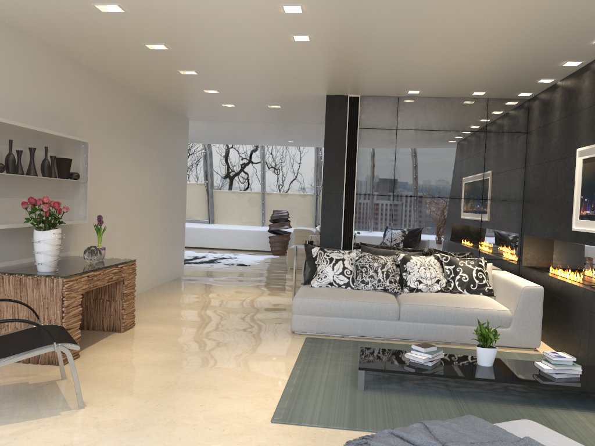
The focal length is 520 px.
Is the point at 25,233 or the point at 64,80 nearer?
the point at 25,233

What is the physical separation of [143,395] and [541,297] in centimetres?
400

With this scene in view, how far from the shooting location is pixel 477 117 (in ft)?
21.9

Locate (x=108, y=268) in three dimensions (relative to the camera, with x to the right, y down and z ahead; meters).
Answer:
(-1.84, 0.44, 5.02)

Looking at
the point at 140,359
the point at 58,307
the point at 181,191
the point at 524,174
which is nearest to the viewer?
the point at 58,307

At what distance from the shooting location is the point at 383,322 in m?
5.51

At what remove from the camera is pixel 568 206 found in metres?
5.26

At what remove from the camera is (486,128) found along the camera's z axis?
21.9 feet

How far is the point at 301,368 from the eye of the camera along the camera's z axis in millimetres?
4447

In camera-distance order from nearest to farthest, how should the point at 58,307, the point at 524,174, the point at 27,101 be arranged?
1. the point at 58,307
2. the point at 27,101
3. the point at 524,174

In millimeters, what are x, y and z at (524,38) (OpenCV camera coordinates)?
(1909, -1552, 4335)

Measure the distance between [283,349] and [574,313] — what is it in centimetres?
285

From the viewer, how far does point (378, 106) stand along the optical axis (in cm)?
681

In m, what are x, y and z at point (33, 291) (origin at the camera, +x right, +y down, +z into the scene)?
(-2.19, 0.57, 4.28)

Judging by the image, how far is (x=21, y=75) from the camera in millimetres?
4758

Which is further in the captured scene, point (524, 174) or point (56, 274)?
point (524, 174)

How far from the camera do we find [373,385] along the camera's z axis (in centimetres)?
409

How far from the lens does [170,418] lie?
334cm

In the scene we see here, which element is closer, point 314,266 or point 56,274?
point 56,274

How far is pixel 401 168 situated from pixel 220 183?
29.6 ft

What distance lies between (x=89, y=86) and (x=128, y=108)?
3.43 feet

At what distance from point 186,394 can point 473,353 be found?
290 cm

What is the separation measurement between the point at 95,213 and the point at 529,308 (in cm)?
504
